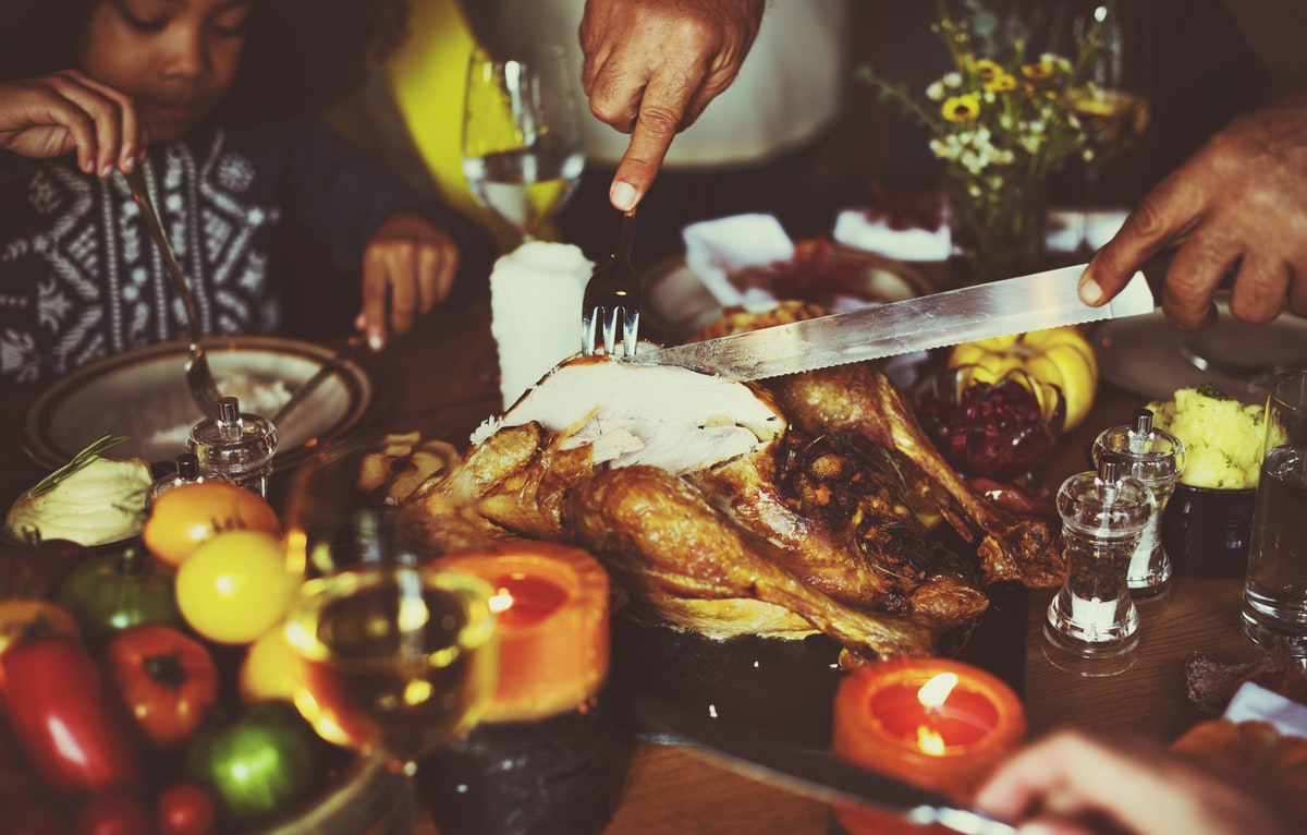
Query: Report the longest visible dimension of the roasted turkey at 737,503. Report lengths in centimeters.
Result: 37.5
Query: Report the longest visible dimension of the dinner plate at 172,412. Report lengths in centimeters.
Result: 24.9
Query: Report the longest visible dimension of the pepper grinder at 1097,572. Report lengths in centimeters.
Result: 12.3
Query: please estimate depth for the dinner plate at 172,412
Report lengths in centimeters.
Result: 123.3
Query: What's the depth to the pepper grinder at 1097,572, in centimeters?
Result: 95.2
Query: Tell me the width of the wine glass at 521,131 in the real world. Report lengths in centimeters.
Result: 8.9
